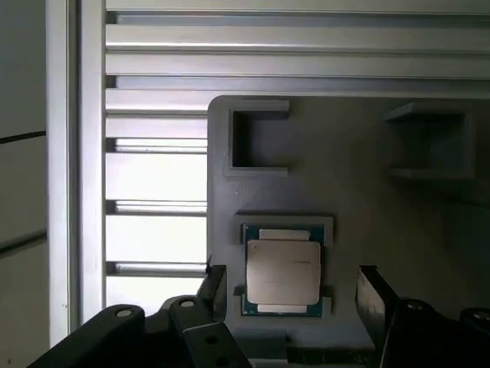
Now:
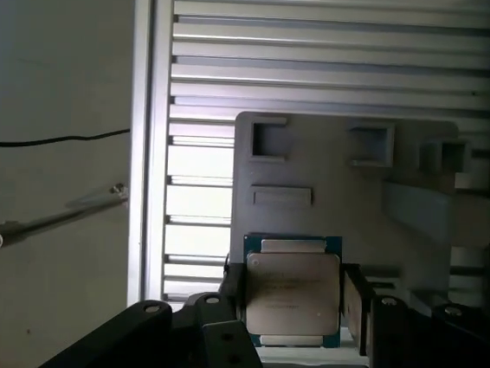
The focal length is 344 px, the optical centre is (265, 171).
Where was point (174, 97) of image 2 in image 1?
[113, 78]
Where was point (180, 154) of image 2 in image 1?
[124, 166]
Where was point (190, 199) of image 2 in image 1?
[143, 236]
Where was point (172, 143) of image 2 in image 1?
[112, 149]
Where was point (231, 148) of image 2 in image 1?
[202, 154]
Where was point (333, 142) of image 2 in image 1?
[365, 140]
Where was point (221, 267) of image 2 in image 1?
hidden
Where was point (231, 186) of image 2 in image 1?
[205, 214]
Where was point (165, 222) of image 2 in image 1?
[106, 273]
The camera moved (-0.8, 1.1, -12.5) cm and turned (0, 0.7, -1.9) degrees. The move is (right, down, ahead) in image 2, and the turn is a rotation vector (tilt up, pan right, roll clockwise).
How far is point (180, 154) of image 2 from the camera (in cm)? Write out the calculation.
Match in image 1: (124, 166)
Lens distortion: small
Corrected for the turn = (124, 166) rotated by (0, -0.7, 1.9) degrees = (119, 161)
Parallax in x = 119 - 180 = -61 px
Pixels from centre = 119 - 265 = -146 px
Depth = (focal length · move right - pixels from centre · move ahead) / parallax = (344 · (-0.8) - (-146) · (-12.5)) / (-61) = (-275.2 - 1825) / (-61) = -2100.2 / (-61) = 34.4 cm
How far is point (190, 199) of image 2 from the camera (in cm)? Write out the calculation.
Match in image 1: (143, 236)
Lens distortion: small
Corrected for the turn = (143, 236) rotated by (0, -0.7, 1.9) degrees = (136, 232)
Parallax in x = 136 - 190 = -54 px
Pixels from centre = 136 - 265 = -129 px
Depth = (focal length · move right - pixels from centre · move ahead) / parallax = (344 · (-0.8) - (-129) · (-12.5)) / (-54) = (-275.2 - 1612.5) / (-54) = -1887.7 / (-54) = 35.0 cm
